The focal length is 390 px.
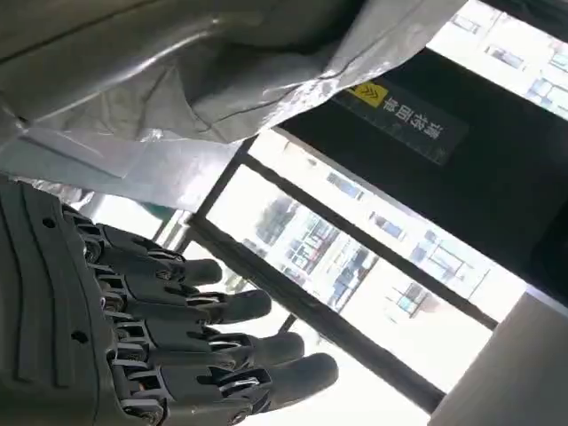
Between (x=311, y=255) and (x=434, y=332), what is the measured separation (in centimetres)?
97.9

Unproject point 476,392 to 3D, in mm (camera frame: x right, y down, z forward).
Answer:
(1138, 1074, 2378)

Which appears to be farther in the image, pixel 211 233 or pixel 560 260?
pixel 211 233

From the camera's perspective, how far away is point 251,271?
9.473ft

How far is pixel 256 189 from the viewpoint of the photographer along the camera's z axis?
9.630 ft

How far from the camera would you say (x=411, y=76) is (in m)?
0.41

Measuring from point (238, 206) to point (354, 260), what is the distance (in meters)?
0.95

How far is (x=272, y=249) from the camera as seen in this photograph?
2.89m

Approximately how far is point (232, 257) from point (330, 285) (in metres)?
0.76

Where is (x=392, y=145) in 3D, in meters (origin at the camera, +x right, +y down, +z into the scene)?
(0.111, -0.069, 0.408)

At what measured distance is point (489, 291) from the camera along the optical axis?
106.36 inches

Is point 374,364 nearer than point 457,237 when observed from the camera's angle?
No

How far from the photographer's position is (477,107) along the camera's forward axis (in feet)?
1.33

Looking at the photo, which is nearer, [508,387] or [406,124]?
[406,124]

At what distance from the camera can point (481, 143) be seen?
1.312ft

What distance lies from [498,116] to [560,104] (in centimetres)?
245.8

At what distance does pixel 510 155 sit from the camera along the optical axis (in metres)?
0.40

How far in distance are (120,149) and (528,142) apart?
0.45 m

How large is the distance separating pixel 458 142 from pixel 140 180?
1.396 feet

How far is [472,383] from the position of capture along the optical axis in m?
2.40

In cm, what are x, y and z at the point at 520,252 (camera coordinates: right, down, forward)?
(22.4, 3.8, 38.6)
